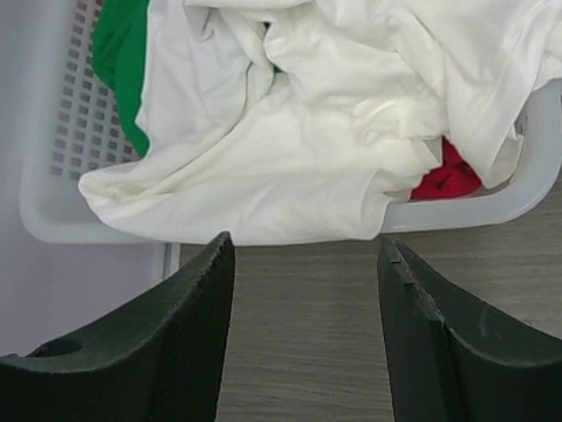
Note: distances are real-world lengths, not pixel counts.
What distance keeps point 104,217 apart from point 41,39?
0.580 feet

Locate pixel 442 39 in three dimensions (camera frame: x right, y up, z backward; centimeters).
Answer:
(7.9, 8.4, -25.4)

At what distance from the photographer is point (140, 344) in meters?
0.08

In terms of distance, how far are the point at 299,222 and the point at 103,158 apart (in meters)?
0.23

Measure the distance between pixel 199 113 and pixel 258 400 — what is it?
20.6cm

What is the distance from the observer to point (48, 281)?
1.351 feet

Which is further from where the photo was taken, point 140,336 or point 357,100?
point 357,100

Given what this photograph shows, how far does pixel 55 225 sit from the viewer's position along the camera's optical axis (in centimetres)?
36.5

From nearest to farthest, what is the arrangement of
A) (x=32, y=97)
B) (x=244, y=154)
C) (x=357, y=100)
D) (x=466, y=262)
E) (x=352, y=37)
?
(x=352, y=37) < (x=357, y=100) < (x=244, y=154) < (x=466, y=262) < (x=32, y=97)

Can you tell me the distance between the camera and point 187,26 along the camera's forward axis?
12.28 inches

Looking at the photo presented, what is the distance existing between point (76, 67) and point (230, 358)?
249 millimetres

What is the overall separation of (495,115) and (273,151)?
12.4cm

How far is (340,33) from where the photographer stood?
0.849 ft

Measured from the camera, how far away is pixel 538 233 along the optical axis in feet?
1.06

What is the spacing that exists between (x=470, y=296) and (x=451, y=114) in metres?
0.18

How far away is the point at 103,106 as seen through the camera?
0.43 meters

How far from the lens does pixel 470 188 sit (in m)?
0.30

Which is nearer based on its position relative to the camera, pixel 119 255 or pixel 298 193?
pixel 298 193

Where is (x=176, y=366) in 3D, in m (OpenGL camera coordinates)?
(-0.016, -0.024, -0.085)

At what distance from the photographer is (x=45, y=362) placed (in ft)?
0.23

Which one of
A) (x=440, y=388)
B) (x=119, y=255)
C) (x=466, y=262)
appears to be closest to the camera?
(x=440, y=388)

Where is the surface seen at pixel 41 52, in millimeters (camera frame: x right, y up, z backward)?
(-178, 119, -409)

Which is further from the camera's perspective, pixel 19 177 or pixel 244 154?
pixel 19 177
